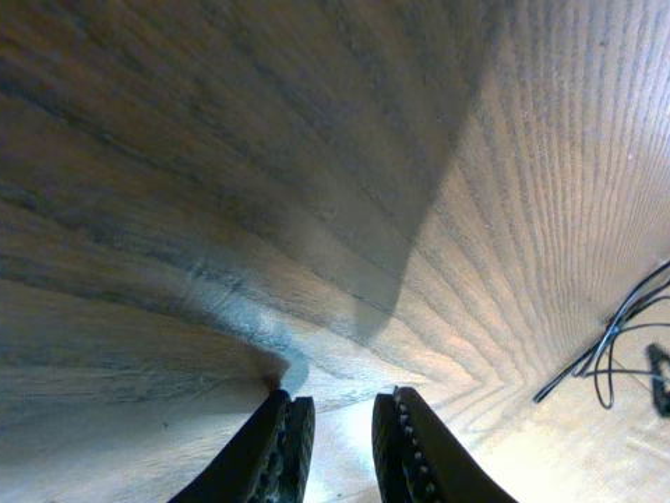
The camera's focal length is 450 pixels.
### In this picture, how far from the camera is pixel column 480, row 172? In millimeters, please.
80

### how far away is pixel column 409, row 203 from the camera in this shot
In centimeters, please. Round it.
7

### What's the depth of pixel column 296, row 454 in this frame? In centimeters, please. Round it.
8

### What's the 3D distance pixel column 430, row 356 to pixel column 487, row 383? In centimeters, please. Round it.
13

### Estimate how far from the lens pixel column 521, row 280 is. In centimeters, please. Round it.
15

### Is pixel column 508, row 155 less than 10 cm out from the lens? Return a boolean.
true

